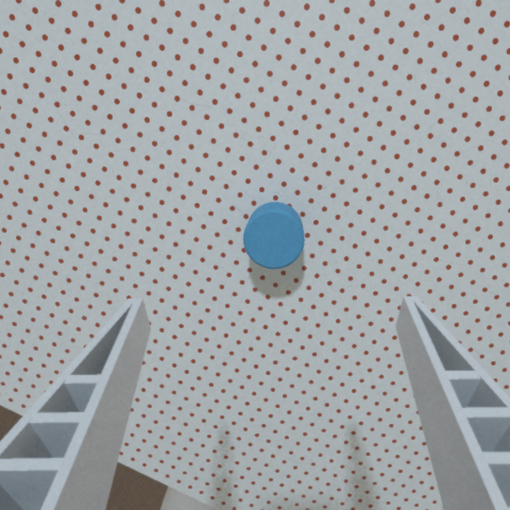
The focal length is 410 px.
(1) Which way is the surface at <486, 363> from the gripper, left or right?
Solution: right
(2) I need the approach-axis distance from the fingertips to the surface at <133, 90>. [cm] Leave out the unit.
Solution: 13.0
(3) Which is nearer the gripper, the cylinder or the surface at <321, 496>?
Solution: cylinder
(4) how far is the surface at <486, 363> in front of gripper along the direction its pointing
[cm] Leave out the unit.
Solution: 6.9
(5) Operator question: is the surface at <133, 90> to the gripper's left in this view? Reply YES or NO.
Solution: YES
